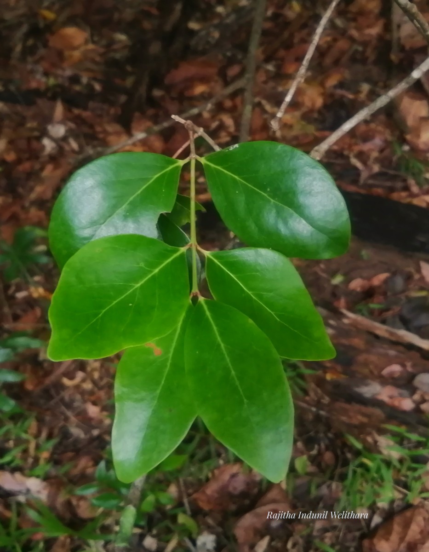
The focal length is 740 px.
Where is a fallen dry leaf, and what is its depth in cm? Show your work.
Pixel: (227, 488)
Endpoints: (197, 503), (258, 474)
Size in the image = √((258 - 197)² + (503 - 474)²) = 68 px
Actual size ≈ 5.6 cm
Distance from the camera = focal length · actual size / size in the image = 740 · 5.6 / 68 = 60.9 cm
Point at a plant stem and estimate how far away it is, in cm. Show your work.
Pixel: (193, 209)
Endpoints: (190, 121), (194, 293)
Size in the image = √((194 - 190)² + (293 - 121)²) = 172 px
Actual size ≈ 8.0 cm
Distance from the camera = focal length · actual size / size in the image = 740 · 8.0 / 172 = 34.4 cm
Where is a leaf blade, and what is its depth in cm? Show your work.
Pixel: (239, 387)
Endpoints: (203, 301), (281, 480)
Size in the image = √((281 - 203)² + (480 - 301)²) = 195 px
Actual size ≈ 8.5 cm
Distance from the camera = focal length · actual size / size in the image = 740 · 8.5 / 195 = 32.3 cm
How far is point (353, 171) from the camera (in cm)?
73.1
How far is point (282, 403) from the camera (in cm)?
32.4
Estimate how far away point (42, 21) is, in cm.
77.9
